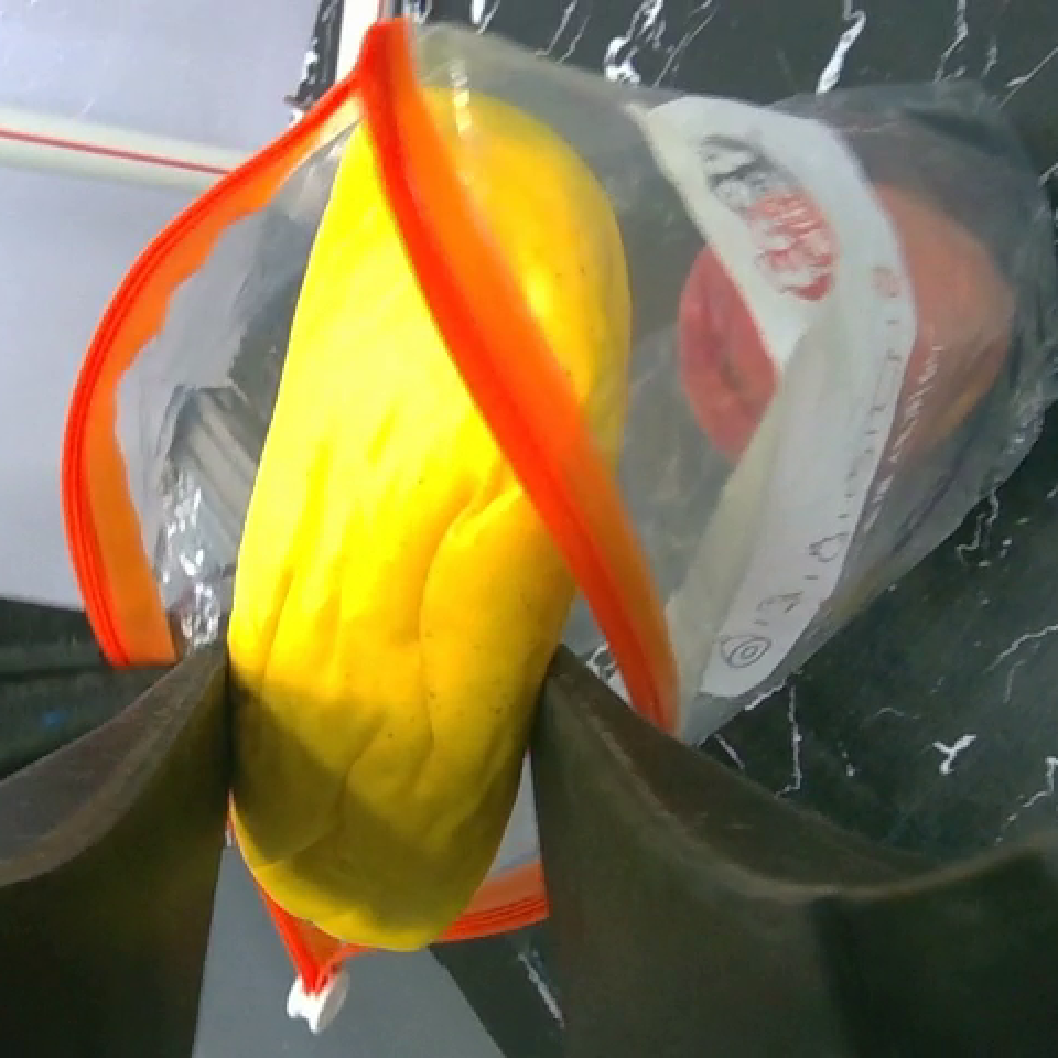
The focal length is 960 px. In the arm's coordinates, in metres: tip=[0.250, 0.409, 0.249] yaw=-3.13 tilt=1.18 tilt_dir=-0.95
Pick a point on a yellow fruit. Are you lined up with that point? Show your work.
Yellow fruit: pixel (404, 594)
Spot straight below the gripper: (1003, 592)
Gap right in the image ≈ 0.027 m, after correcting for the viewing angle (in raw pixels, the point is left of the landing spot)
Gap up in the image ≈ 0.013 m
Image right, in the arm's axes = (cos(yaw), sin(yaw)) = (cos(-3.13), sin(-3.13)) = (-1.000, -0.012)
Image up, in the arm's axes = (-sin(yaw), cos(yaw)) = (0.012, -1.000)
Move = gap right * image right + gap up * image up = 0.027 * (-1.000, -0.012) + 0.013 * (0.012, -1.000) = (-0.027, -0.013) m
New position = tip + move = (0.250, 0.409) + (-0.027, -0.013) = (0.223, 0.396) m
Distance to move = sqrt((-0.027)^2 + (-0.013)^2) = 0.030 m
Lined up (within 0.02 m)? 0.030 >= 0.02, so no
